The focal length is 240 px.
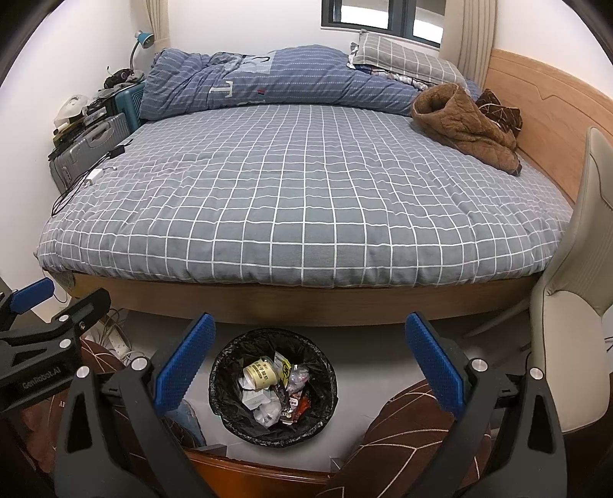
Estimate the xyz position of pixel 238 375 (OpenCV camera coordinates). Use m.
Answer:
(-0.192, 0.329, 0.531)

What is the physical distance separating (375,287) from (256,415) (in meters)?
0.471

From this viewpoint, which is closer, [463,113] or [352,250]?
[352,250]

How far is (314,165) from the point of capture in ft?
1.731

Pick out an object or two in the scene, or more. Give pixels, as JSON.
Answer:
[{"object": "beige chair", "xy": [574, 306]}]

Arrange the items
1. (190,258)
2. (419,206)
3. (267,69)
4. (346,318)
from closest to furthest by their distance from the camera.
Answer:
(190,258)
(419,206)
(346,318)
(267,69)

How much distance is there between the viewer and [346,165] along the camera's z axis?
0.533 metres

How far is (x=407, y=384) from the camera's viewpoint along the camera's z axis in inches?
25.61

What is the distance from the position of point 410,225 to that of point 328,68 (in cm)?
93.0

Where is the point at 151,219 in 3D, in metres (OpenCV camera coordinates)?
(-0.312, -0.059, 0.381)

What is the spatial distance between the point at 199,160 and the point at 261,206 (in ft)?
1.001

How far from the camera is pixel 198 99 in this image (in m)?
0.907

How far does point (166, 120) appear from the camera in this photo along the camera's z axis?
902 millimetres

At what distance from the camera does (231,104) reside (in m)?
0.964

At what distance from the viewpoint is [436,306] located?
0.487m

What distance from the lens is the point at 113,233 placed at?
0.362 m

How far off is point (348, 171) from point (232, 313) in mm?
414

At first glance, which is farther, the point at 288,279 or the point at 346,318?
the point at 346,318
